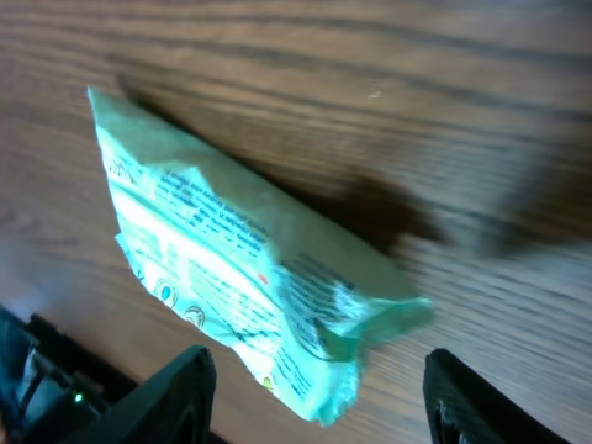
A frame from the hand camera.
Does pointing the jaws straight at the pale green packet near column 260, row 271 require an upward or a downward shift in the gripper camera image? up
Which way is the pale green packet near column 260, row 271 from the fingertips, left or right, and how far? 0.7 inches to the left
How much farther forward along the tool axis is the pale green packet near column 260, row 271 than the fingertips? 0.9 inches
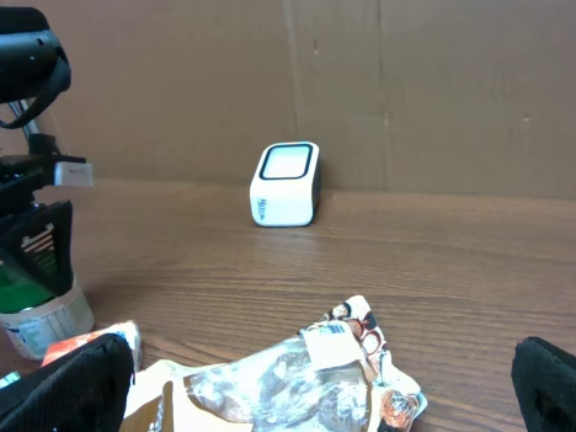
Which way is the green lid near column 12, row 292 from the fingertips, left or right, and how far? 10.4 inches to the left
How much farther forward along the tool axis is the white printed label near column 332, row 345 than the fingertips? 6.5 inches
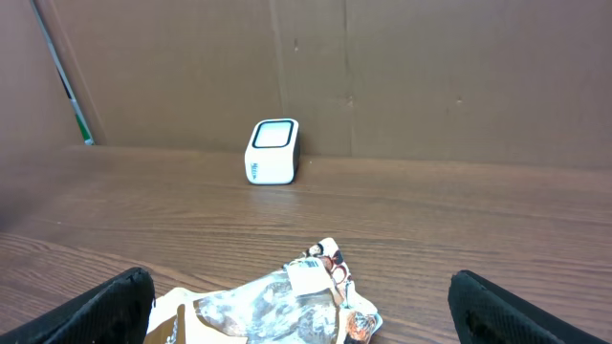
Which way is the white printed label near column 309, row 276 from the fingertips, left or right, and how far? 0.2 inches to the right
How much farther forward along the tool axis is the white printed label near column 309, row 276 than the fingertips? 6.5 inches
